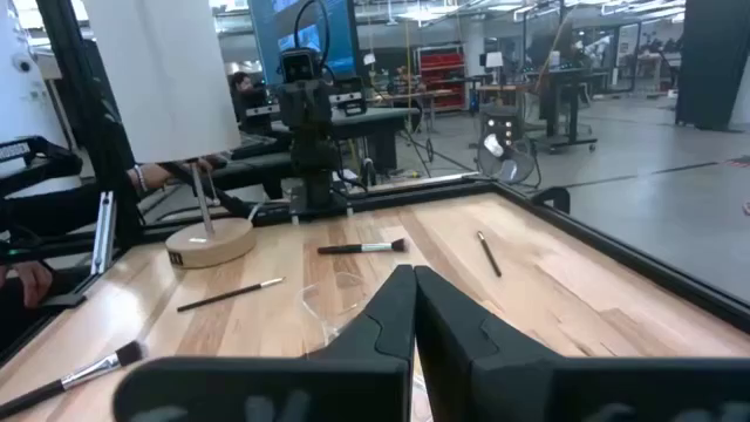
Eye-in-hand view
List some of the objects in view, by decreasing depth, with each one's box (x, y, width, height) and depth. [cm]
- white table lamp: [485, 52, 19, 32]; 454.9 cm
- computer monitor: [248, 0, 114, 84]; 120.0 cm
- black makeup brush: [318, 239, 89, 15]; 58.1 cm
- white table lamp: [84, 0, 171, 267]; 49.1 cm
- black makeup brush: [0, 340, 144, 78]; 38.3 cm

